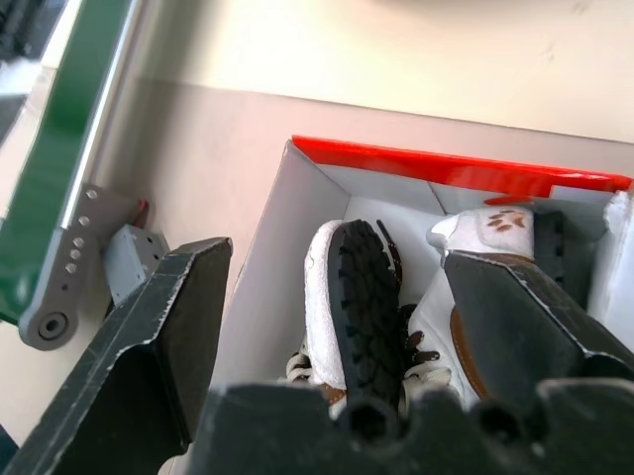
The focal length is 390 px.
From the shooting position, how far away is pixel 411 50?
283mm

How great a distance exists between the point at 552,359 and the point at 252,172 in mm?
284

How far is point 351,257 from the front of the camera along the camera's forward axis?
182 mm

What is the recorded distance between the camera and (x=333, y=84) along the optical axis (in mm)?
309

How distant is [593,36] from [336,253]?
20.3 centimetres

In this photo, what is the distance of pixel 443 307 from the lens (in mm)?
182

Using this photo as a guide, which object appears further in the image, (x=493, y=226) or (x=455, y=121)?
(x=455, y=121)

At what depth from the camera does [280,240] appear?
0.707 ft

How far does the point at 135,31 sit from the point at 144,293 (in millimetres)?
369

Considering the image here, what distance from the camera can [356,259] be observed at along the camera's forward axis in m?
0.18

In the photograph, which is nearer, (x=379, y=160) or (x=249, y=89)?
(x=379, y=160)

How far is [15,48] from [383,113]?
1.01 m

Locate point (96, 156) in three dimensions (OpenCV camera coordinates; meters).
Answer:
(-0.181, -0.064, 0.323)

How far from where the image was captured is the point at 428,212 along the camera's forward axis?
0.775 ft

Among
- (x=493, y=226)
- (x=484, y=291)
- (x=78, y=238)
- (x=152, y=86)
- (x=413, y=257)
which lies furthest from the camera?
(x=152, y=86)

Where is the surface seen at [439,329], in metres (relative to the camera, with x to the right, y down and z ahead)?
(0.058, 0.044, 0.181)

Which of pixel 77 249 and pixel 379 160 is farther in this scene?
pixel 77 249

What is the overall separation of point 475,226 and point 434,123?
11.0cm

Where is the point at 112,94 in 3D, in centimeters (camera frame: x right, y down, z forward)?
(-17.4, -12.1, 33.4)

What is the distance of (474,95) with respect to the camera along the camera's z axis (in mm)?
251

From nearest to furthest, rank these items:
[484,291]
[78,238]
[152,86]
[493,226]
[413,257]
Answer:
1. [484,291]
2. [493,226]
3. [413,257]
4. [78,238]
5. [152,86]

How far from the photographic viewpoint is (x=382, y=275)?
0.661 feet

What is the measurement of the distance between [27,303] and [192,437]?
30.2 centimetres
